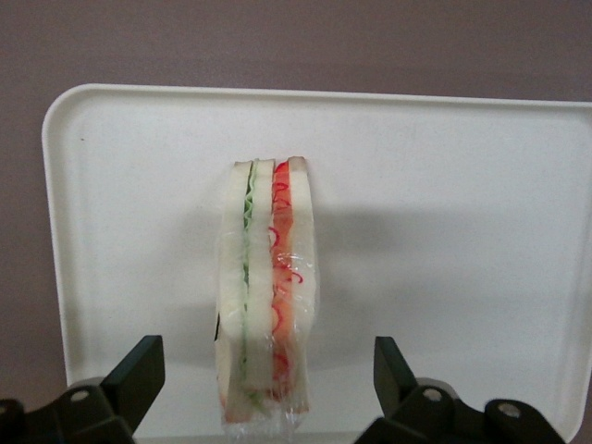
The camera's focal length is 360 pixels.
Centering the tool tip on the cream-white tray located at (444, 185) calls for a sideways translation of 0.112 metres to the right.
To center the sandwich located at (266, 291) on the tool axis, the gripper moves 0.003 metres to the left and 0.020 metres up.
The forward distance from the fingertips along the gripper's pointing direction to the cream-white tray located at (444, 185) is 0.091 metres.
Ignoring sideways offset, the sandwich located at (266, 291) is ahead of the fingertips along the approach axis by 0.010 metres.
